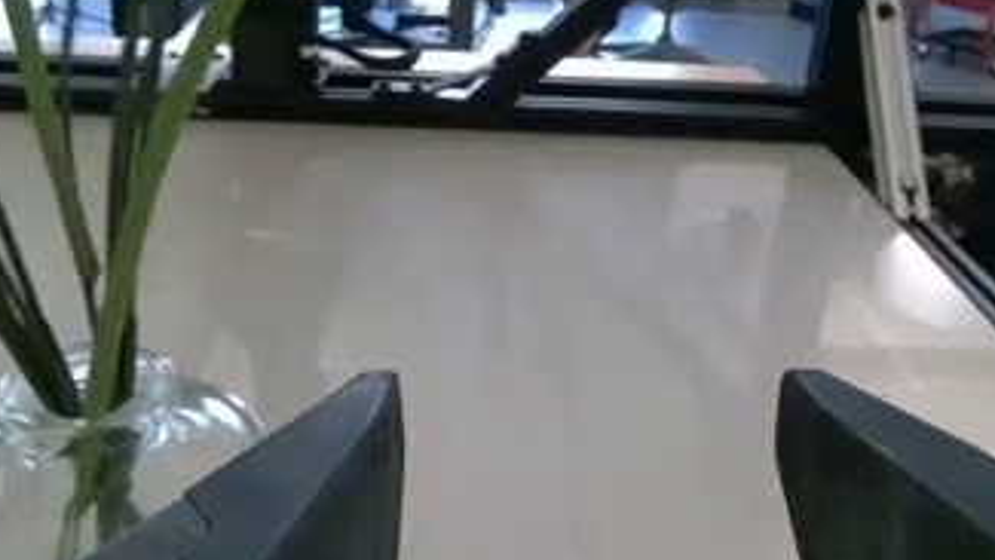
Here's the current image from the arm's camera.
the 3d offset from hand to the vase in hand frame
That's 97 millimeters to the left, 50 millimeters down and 64 millimeters forward.

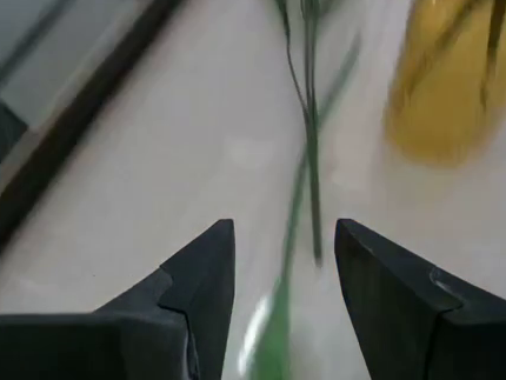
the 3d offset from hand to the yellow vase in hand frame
That's 90 millimeters to the right, 44 millimeters up and 81 millimeters forward.

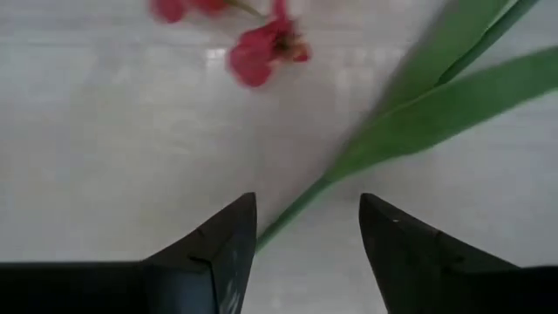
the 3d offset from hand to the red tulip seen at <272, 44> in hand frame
That's 14 millimeters to the left, 59 millimeters up and 19 millimeters forward.

